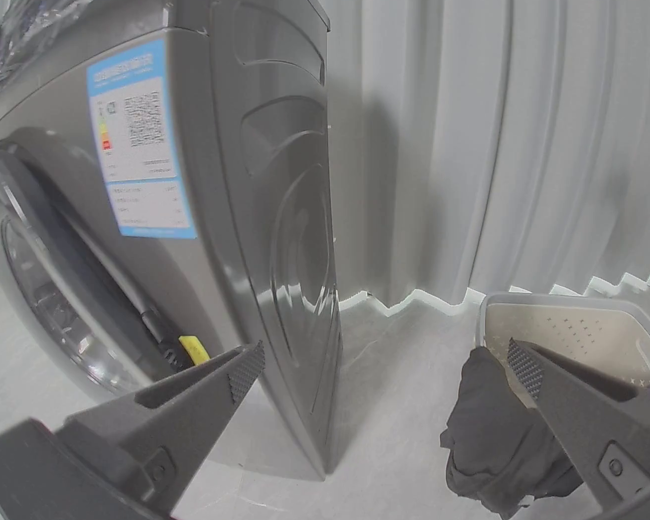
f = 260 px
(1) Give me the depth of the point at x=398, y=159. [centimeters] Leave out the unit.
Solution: 58.9
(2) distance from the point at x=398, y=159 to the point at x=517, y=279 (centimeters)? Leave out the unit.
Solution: 69.2
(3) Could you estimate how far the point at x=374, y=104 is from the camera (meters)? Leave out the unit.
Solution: 0.578
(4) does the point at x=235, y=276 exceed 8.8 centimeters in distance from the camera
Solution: yep
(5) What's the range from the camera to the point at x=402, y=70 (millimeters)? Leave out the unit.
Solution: 470
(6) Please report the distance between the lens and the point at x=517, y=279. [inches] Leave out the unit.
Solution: 32.6
